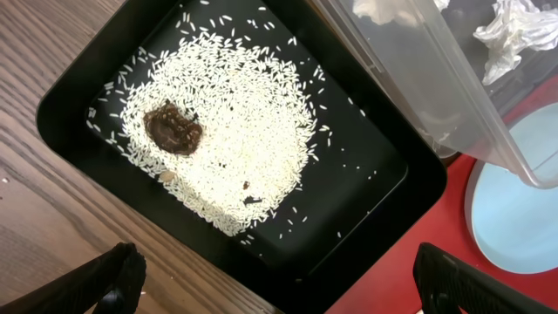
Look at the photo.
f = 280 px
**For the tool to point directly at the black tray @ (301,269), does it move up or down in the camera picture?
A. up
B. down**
B

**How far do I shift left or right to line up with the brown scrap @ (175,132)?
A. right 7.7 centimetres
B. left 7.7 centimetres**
B

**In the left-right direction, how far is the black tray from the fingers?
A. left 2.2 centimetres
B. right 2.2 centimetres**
B

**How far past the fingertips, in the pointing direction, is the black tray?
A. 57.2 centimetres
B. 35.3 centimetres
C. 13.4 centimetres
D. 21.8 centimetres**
C

